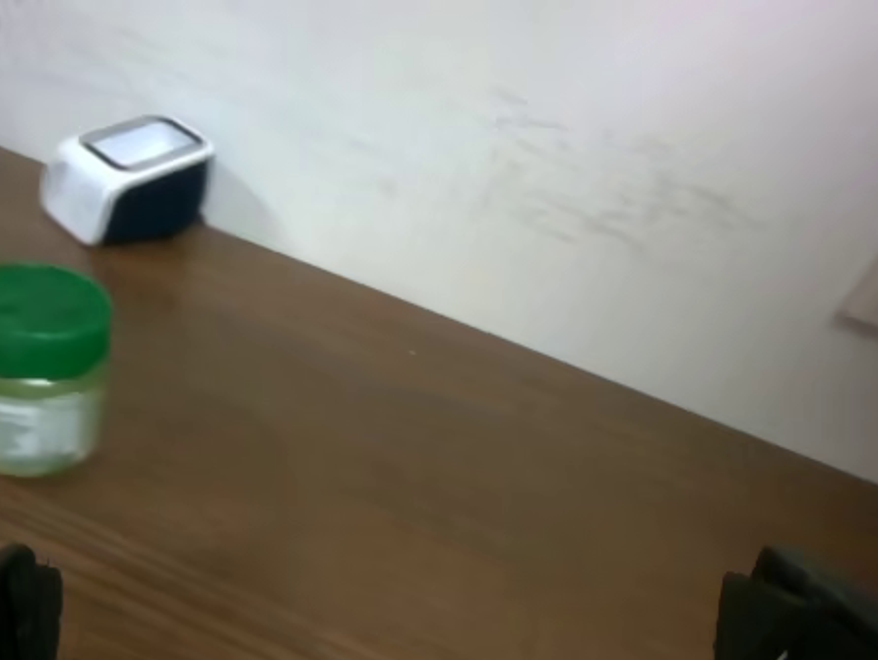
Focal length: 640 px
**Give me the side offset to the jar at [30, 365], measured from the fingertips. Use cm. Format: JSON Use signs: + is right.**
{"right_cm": -13.9}

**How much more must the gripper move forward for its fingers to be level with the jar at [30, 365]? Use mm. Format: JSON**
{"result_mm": 170}

